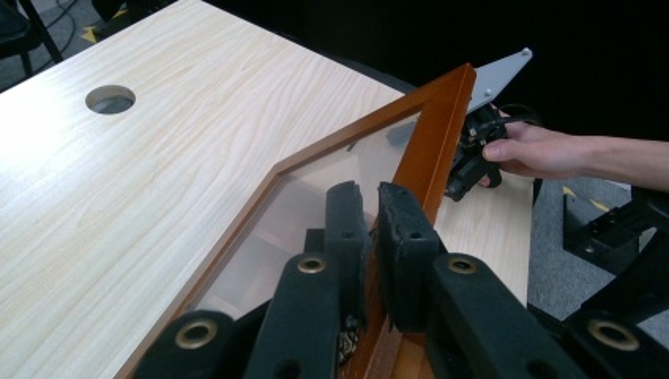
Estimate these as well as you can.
Looking through the camera, pixel [215, 120] is about 16.2in away.
From the camera's viewpoint, the farther of pixel [205, 160] and pixel [370, 111] is pixel [370, 111].
The estimated depth of pixel [351, 294] from the camera is 3.2in.
The z-distance from the camera to pixel [123, 43] is 17.7in.
